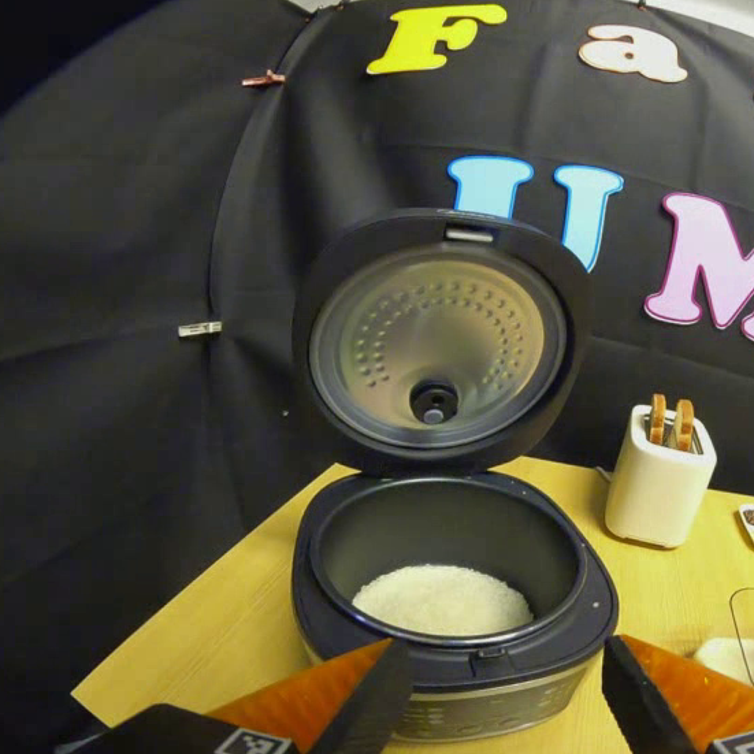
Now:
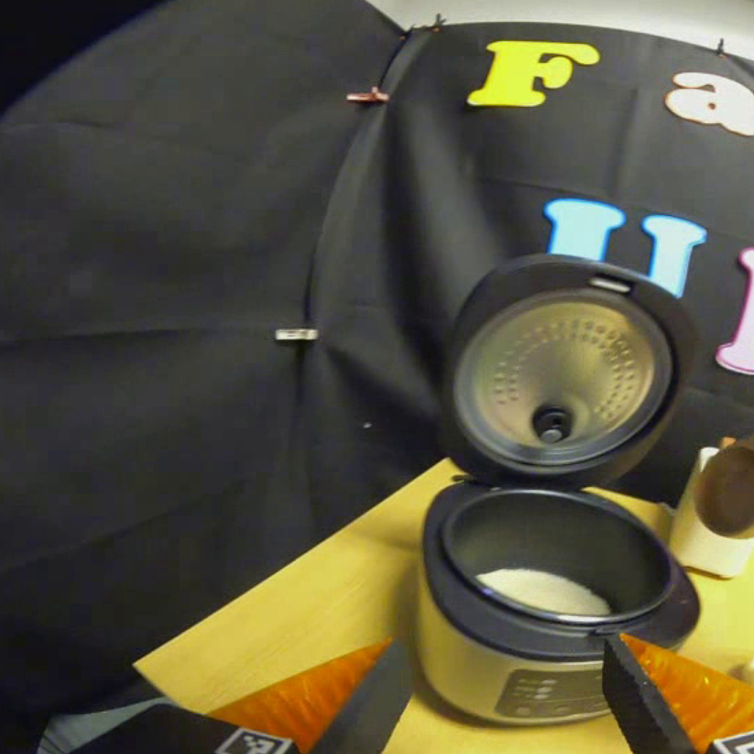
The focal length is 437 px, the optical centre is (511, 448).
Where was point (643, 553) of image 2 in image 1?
[553, 538]
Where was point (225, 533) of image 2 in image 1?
[159, 543]
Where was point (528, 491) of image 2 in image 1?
[417, 480]
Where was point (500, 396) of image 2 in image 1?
[367, 377]
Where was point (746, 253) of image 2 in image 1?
[669, 199]
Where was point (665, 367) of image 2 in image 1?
[557, 325]
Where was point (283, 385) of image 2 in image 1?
[194, 383]
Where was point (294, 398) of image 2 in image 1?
[207, 396]
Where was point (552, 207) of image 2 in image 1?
[455, 166]
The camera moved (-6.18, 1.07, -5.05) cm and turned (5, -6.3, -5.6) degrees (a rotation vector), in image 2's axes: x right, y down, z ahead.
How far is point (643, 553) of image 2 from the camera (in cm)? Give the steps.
Match in image 1: (553, 538)
Lens distortion: too large to triangulate
Estimated depth ≈ 39.7 cm
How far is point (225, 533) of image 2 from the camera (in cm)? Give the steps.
Match in image 1: (159, 543)
Lens distortion: too large to triangulate
Estimated depth ≈ 79.2 cm
